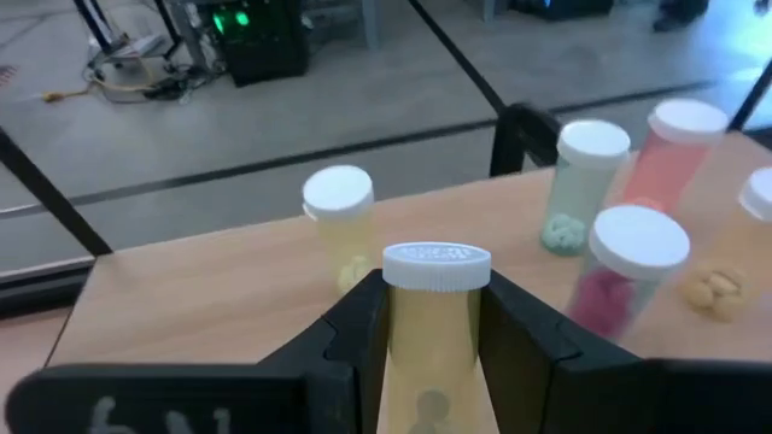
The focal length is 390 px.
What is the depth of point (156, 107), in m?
2.226
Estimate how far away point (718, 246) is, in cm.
15.5
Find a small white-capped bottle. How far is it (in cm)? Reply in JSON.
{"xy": [594, 142], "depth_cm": 15.6}
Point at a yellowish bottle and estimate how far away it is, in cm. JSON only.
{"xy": [339, 198], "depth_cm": 14.5}
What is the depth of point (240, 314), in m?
0.187
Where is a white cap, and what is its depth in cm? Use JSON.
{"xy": [639, 240], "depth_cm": 11.8}
